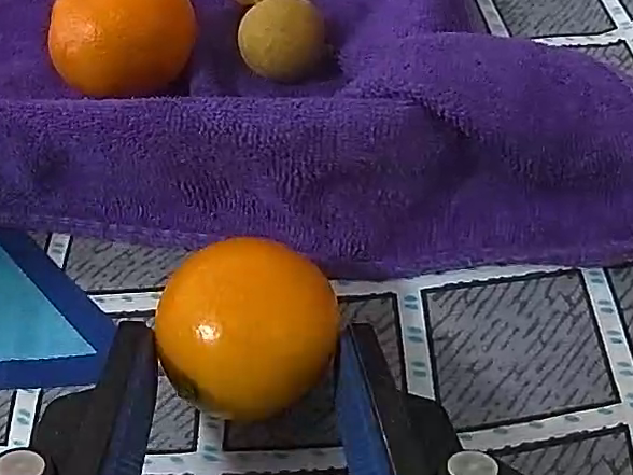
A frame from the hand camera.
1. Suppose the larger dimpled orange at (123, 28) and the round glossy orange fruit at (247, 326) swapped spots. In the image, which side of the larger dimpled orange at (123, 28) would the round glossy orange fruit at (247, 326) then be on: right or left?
left
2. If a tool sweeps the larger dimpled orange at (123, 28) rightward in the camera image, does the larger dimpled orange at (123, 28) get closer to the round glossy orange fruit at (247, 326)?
yes
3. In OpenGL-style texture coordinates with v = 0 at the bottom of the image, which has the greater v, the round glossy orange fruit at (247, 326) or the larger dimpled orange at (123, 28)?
the larger dimpled orange
